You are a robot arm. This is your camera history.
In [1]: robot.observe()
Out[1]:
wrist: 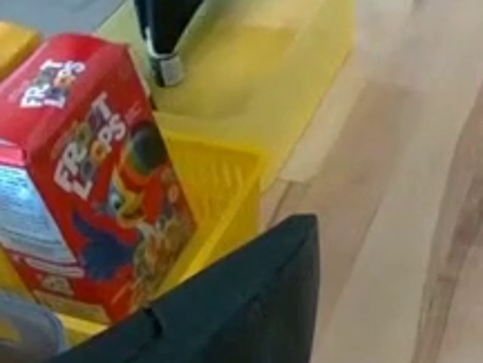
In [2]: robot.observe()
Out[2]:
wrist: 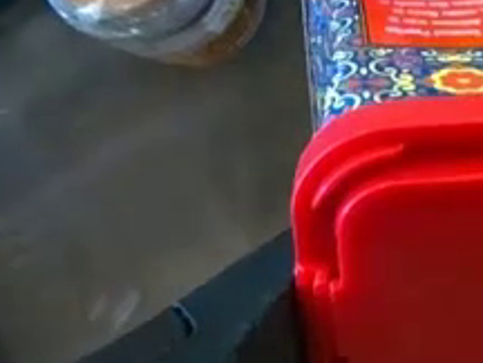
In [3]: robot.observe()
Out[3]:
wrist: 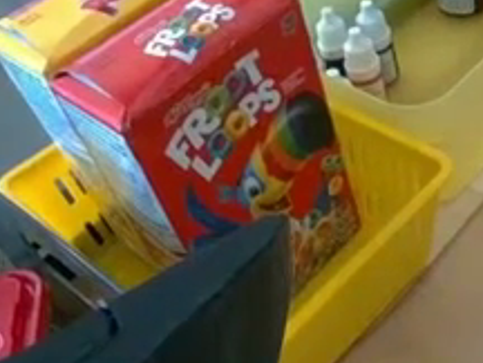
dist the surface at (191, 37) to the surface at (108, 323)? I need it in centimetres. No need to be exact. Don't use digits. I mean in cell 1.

Twenty-five centimetres

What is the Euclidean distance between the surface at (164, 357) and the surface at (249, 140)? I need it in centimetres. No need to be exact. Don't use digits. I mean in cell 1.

Thirty-three centimetres

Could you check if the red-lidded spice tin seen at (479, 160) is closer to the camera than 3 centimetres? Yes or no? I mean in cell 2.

No

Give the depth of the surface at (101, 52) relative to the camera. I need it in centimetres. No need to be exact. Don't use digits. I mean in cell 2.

Twenty-two centimetres

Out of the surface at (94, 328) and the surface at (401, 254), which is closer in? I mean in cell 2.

The surface at (401, 254)

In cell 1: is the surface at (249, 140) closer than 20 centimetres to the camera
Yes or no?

No

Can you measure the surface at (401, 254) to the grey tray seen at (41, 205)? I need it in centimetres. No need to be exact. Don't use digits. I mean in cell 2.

Seventeen centimetres

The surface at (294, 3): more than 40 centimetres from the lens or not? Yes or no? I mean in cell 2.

No

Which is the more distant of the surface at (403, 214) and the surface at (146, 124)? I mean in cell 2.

The surface at (146, 124)

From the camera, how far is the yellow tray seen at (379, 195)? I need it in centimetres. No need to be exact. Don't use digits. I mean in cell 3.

Thirty centimetres

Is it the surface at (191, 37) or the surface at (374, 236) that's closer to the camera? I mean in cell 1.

The surface at (374, 236)

